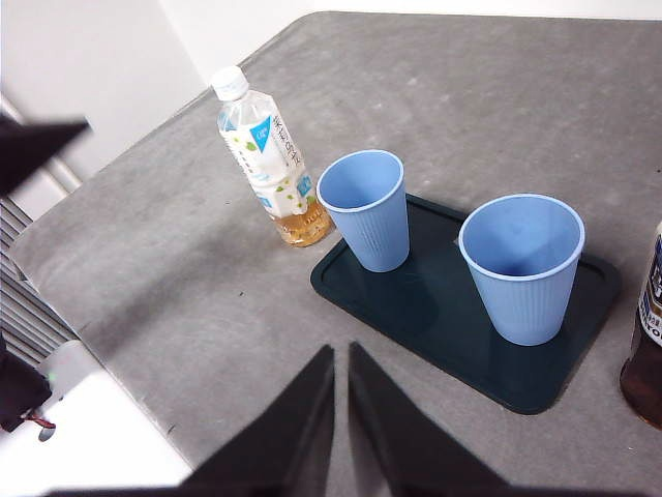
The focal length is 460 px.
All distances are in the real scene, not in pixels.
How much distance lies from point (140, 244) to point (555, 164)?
0.534m

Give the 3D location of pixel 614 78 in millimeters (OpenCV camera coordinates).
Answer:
(336, -206, 571)

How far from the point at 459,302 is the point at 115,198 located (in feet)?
1.903

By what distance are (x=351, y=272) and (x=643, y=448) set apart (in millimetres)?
285

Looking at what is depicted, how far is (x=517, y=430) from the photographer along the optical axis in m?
0.350

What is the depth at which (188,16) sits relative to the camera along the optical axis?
4.134 feet

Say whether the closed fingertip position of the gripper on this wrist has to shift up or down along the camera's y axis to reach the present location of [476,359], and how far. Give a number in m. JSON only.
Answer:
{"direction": "down", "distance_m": 0.064}

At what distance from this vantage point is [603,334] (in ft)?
1.237

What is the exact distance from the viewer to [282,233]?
53.2 cm

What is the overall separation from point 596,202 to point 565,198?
0.028 meters

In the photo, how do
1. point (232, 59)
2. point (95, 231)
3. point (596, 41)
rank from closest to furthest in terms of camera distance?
point (596, 41), point (95, 231), point (232, 59)

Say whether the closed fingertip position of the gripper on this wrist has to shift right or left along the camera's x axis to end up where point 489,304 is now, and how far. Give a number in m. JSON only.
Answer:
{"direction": "right", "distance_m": 0.115}

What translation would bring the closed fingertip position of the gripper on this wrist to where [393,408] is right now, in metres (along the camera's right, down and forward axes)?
(0.009, 0.001, -0.036)

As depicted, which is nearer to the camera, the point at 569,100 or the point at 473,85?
the point at 569,100

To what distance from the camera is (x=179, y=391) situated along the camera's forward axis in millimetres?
463

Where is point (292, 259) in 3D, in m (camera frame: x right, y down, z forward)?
(-0.054, 0.014, 0.536)

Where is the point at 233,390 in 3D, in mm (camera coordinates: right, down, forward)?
(-101, 137, 446)

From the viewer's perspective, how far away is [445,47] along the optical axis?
737 millimetres

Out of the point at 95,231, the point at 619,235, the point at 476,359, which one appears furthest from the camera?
the point at 95,231

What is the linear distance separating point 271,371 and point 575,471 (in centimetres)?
26.2

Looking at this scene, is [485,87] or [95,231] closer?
[485,87]

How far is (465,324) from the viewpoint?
1.357ft

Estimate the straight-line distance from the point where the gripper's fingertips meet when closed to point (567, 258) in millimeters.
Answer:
269

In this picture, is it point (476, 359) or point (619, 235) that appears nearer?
point (476, 359)

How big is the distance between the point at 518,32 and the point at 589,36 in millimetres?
101

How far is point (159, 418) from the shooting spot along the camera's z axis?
450mm

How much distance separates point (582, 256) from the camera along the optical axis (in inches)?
16.66
